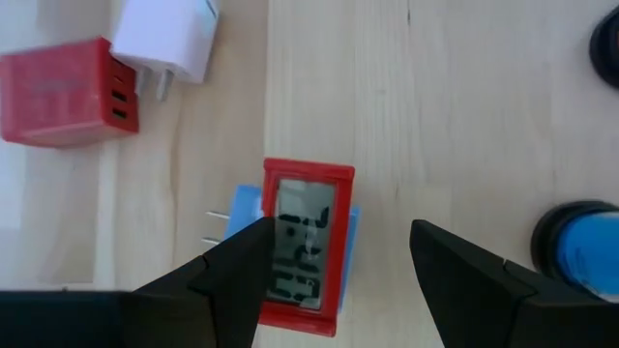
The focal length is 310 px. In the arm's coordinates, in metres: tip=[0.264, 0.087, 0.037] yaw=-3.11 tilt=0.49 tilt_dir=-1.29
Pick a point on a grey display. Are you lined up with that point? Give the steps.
Grey display: pixel (309, 246)
Spot straight below the gripper: (341, 231)
Gap right in the image ≈ -0.012 m
Gap up in the image ≈ -0.006 m
Image right, in the arm's axes = (cos(yaw), sin(yaw)) = (cos(-3.11), sin(-3.11)) = (-1.000, -0.032)
Image up, in the arm's axes = (-sin(yaw), cos(yaw)) = (0.032, -1.000)
Move = gap right × image right + gap up × image up = -0.012 × (-1.000, -0.032) + (-0.006) × (0.032, -1.000) = (0.012, 0.006) m
Target = tip + move = (0.264, 0.087) + (0.012, 0.006) = (0.276, 0.093) m
Distance to move = √(0.012² + 0.006²) = 0.013 m
Lined up (within 0.02 m)? 0.013 < 0.02, so yes
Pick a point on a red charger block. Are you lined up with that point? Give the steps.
Red charger block: pixel (67, 92)
Spot straight below the gripper: (341, 231)
Gap right in the image ≈ -0.132 m
Gap up in the image ≈ 0.066 m
Image right, in the arm's axes = (cos(yaw), sin(yaw)) = (cos(-3.11), sin(-3.11)) = (-1.000, -0.032)
Image up, in the arm's axes = (-sin(yaw), cos(yaw)) = (0.032, -1.000)
Move = gap right × image right + gap up × image up = -0.132 × (-1.000, -0.032) + 0.066 × (0.032, -1.000) = (0.134, -0.062) m
Target = tip + move = (0.264, 0.087) + (0.134, -0.062) = (0.398, 0.025) m
Distance to move = √(0.134² + (-0.062)²) = 0.148 m
Lined up (within 0.02 m)? 0.148 ≥ 0.02, so no
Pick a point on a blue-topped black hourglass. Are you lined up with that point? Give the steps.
Blue-topped black hourglass: pixel (580, 253)
Spot straight below the gripper: (341, 231)
Gap right in the image ≈ 0.098 m
Gap up in the image ≈ -0.010 m
Image right, in the arm's axes = (cos(yaw), sin(yaw)) = (cos(-3.11), sin(-3.11)) = (-1.000, -0.032)
Image up, in the arm's axes = (-sin(yaw), cos(yaw)) = (0.032, -1.000)
Move = gap right × image right + gap up × image up = 0.098 × (-1.000, -0.032) + (-0.010) × (0.032, -1.000) = (-0.098, 0.007) m
Target = tip + move = (0.264, 0.087) + (-0.098, 0.007) = (0.166, 0.094) m
Distance to move = √((-0.098)² + 0.007²) = 0.098 m
Lined up (within 0.02 m)? 0.098 ≥ 0.02, so no
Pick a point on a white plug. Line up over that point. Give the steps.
White plug: pixel (165, 43)
Spot straight below the gripper: (341, 231)
Gap right in the image ≈ -0.082 m
Gap up in the image ≈ 0.087 m
Image right, in the arm's axes = (cos(yaw), sin(yaw)) = (cos(-3.11), sin(-3.11)) = (-1.000, -0.032)
Image up, in the arm's axes = (-sin(yaw), cos(yaw)) = (0.032, -1.000)
Move = gap right × image right + gap up × image up = -0.082 × (-1.000, -0.032) + 0.087 × (0.032, -1.000) = (0.085, -0.084) m
Target = tip + move = (0.264, 0.087) + (0.085, -0.084) = (0.349, 0.003) m
Distance to move = √(0.085² + (-0.084)²) = 0.120 m
Lined up before moving (within 0.02 m)? 0.120 ≥ 0.02, so no
